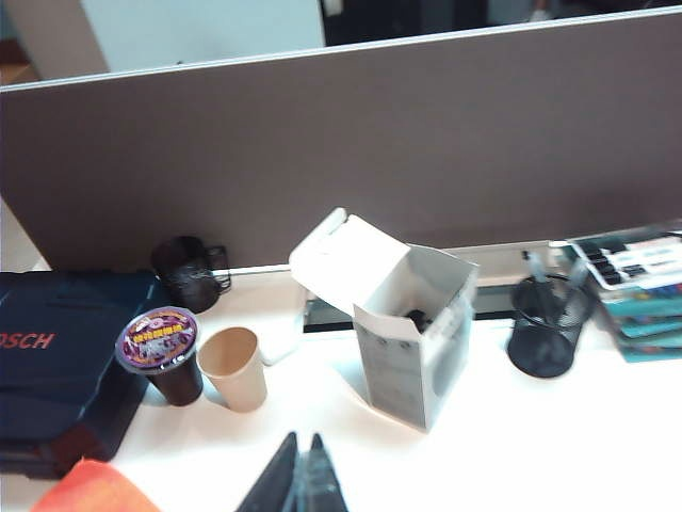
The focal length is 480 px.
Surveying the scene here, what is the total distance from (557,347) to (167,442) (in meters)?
0.486

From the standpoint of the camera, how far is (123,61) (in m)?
1.520

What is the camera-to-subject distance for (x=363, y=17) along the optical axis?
1.281m

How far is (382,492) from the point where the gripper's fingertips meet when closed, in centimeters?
47.7

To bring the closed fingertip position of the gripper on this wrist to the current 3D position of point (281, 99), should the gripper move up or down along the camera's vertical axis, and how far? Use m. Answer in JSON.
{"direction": "up", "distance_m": 0.233}

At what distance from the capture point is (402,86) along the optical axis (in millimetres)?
587

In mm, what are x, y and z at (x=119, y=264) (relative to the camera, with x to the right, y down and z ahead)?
(-374, 11, 790)

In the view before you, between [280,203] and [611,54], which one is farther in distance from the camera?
[280,203]

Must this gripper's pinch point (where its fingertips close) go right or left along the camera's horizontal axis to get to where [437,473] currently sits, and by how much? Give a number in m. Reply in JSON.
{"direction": "right", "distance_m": 0.104}

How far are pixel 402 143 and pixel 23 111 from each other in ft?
1.579

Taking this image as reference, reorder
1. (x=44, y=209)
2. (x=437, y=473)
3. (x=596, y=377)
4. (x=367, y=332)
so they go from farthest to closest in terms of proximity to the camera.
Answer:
(x=44, y=209) → (x=596, y=377) → (x=437, y=473) → (x=367, y=332)

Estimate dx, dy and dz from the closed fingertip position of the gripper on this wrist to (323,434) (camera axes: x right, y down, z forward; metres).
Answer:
(-0.023, 0.173, 0.483)

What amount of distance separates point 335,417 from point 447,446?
137 mm

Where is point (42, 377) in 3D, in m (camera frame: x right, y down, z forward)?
(-0.368, 0.143, 0.580)

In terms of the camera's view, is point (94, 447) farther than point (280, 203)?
No

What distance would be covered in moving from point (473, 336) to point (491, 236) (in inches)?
6.60

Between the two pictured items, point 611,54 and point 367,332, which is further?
point 611,54

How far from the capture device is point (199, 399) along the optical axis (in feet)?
2.090

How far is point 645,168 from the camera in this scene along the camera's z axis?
0.660m

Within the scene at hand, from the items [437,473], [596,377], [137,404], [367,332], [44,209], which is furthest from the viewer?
[44,209]

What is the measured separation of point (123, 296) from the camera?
2.216ft

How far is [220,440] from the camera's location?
23.16 inches

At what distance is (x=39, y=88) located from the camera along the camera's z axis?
23.25 inches

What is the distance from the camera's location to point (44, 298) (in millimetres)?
691

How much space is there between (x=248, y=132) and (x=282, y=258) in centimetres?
22.4

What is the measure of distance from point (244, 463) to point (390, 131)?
442 millimetres

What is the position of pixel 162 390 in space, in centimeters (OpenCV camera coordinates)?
(-22.7, 16.2, 58.9)
